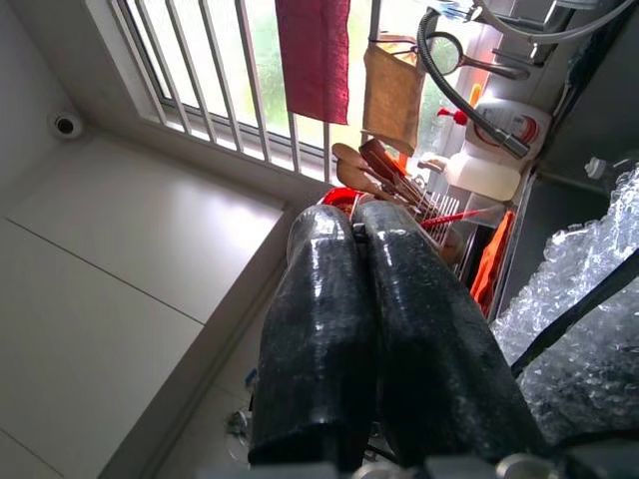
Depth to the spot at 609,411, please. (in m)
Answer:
0.212 m.
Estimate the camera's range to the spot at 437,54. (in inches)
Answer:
That's 28.2 in.
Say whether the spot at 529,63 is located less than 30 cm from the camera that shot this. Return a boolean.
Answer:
False
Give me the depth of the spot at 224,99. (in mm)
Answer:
The spot at 224,99 sits about 1081 mm away.
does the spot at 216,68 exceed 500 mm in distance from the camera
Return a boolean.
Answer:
True
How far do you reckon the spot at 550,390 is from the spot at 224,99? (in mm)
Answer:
I get 1038 mm.
